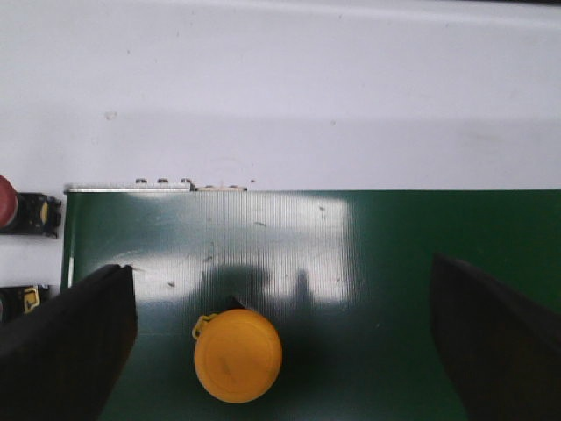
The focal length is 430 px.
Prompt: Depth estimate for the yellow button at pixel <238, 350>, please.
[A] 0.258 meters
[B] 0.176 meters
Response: B

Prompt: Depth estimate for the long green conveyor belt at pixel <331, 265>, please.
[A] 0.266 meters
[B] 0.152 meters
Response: A

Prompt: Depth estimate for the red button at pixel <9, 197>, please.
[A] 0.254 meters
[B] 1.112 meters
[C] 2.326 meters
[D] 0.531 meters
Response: A

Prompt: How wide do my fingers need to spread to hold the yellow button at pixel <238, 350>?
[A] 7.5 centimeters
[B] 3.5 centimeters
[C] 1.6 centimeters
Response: B

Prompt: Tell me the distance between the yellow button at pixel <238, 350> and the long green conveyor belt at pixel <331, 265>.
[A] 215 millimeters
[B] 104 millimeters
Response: B

